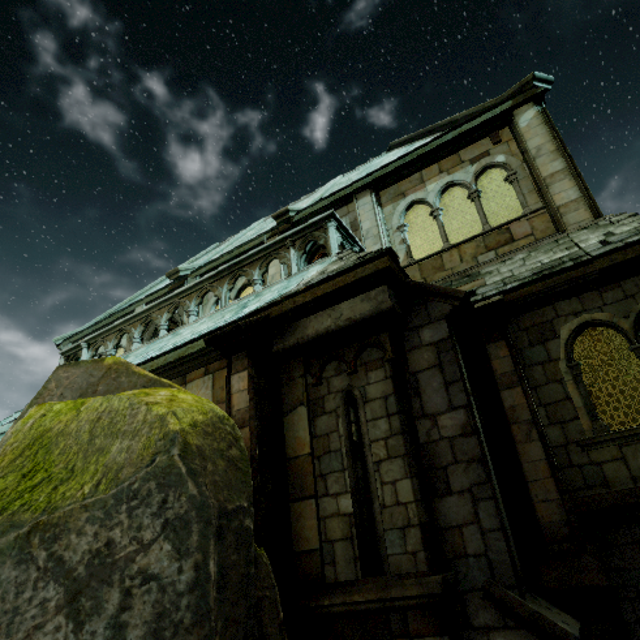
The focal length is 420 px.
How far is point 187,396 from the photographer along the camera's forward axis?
137 inches

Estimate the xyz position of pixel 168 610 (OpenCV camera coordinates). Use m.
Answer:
(-0.79, 1.53, 2.14)

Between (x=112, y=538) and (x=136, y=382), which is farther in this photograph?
(x=136, y=382)

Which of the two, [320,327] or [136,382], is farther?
[320,327]

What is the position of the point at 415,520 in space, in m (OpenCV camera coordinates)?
(1.14, 2.41, 4.76)

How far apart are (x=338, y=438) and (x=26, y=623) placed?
4.09 metres

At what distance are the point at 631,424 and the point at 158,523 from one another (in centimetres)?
1822

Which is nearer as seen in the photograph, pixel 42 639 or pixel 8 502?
pixel 42 639

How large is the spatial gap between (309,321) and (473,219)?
1356cm

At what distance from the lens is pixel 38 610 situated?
209 cm

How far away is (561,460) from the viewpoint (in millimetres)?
5921

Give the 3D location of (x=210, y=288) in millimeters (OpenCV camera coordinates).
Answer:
(-2565, -709, 10203)

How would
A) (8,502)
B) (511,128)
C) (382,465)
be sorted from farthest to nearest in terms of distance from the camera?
(511,128), (382,465), (8,502)

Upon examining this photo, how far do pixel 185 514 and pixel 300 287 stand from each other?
15.9ft

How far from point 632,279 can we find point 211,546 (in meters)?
7.24

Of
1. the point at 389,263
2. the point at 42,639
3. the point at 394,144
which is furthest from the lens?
the point at 394,144

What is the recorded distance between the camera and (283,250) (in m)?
9.32

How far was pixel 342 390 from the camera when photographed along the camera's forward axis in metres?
6.05

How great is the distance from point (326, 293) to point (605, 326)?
4.52m

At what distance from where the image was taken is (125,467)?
257 centimetres

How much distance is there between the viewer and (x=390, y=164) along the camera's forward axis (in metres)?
11.5

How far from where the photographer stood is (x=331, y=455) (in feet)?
18.8

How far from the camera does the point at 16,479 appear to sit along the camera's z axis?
2718 millimetres
